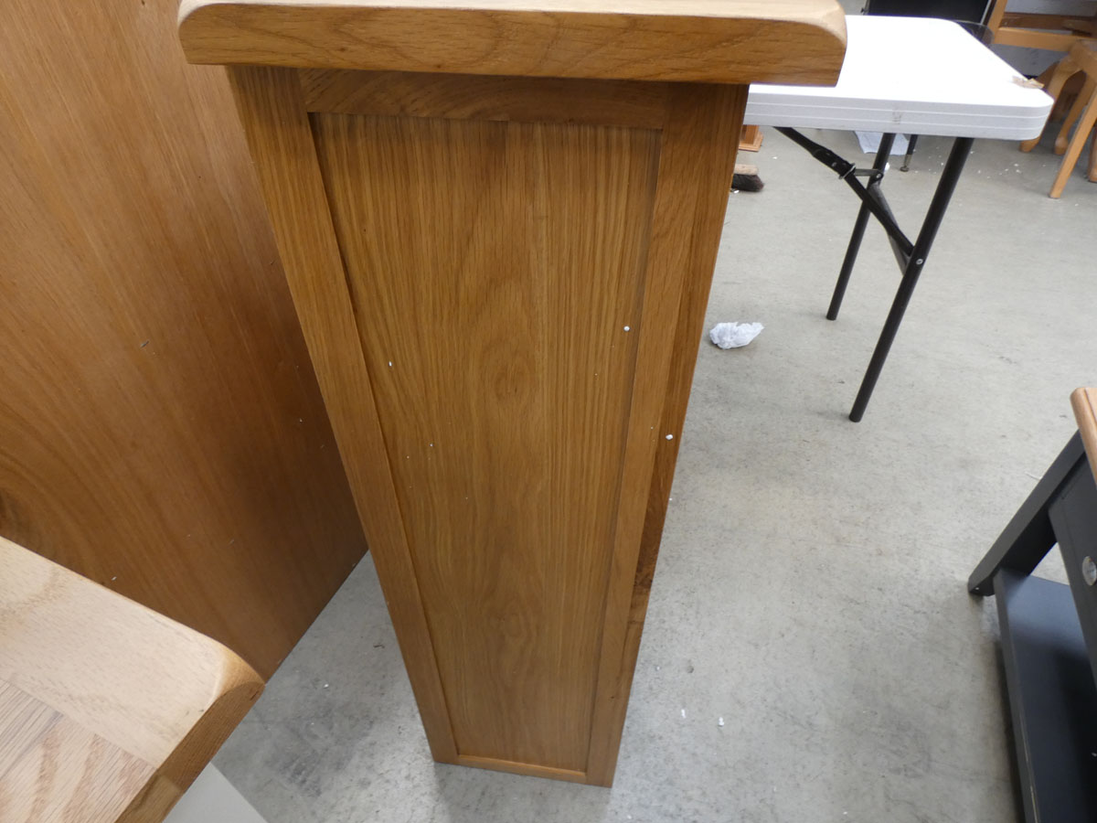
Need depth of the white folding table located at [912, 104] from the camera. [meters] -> 1.32
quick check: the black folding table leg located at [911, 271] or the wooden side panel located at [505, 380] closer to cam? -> wooden side panel
